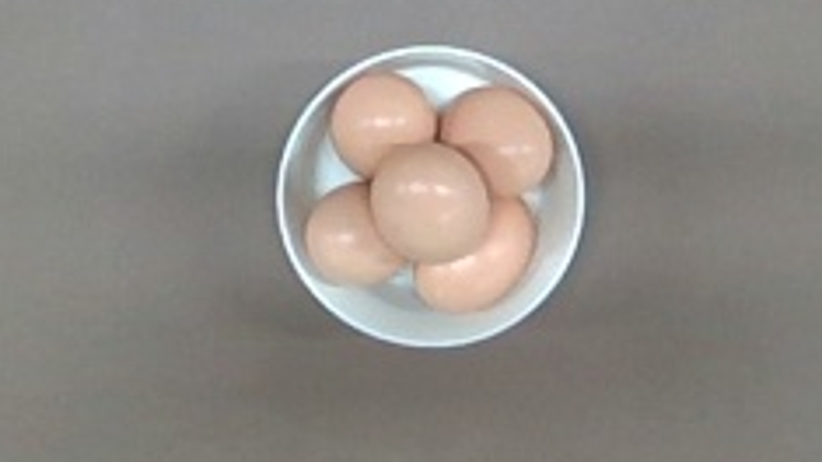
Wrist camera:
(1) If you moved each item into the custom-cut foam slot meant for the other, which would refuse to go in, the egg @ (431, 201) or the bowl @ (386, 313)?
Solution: the bowl
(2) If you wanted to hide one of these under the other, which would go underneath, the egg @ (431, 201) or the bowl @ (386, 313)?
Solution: the egg
